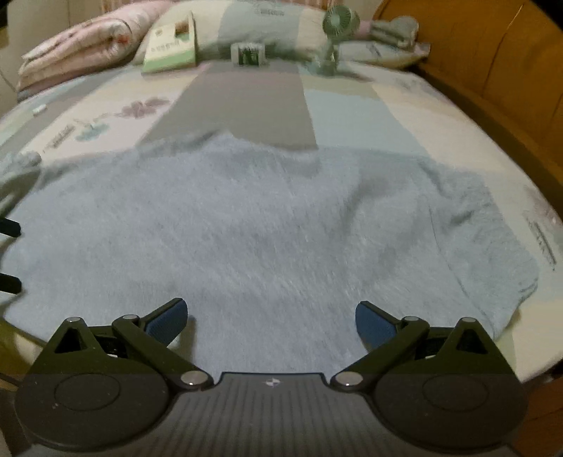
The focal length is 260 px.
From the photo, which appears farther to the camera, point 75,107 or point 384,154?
point 75,107

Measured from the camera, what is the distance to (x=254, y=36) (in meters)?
0.591

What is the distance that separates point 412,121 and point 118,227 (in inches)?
19.26

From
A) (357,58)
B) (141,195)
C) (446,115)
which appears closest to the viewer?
(141,195)

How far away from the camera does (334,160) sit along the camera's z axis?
0.823ft

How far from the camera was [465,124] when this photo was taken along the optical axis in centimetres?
45.9

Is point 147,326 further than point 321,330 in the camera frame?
No

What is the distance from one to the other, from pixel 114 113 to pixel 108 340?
50.4 centimetres

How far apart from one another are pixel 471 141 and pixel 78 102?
94.5cm

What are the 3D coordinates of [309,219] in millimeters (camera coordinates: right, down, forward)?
(28, -17, 205)

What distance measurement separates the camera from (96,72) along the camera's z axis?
2.427 feet

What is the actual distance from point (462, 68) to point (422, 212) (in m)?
0.754

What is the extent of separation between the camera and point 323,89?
0.468 meters

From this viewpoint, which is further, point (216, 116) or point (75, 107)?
point (75, 107)

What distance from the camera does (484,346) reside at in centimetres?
5.9

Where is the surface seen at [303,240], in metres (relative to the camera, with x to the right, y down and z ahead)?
(0.022, -0.001, 0.194)

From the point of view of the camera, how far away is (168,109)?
0.388 m

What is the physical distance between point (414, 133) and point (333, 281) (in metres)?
0.344

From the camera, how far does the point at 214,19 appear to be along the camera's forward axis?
0.583 m

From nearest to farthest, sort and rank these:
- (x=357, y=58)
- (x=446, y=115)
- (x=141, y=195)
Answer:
(x=141, y=195) < (x=446, y=115) < (x=357, y=58)

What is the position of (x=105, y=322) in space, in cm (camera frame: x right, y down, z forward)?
(-11.5, 5.6, 14.7)

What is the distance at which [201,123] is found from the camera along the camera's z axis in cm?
34.3

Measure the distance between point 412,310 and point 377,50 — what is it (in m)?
0.978
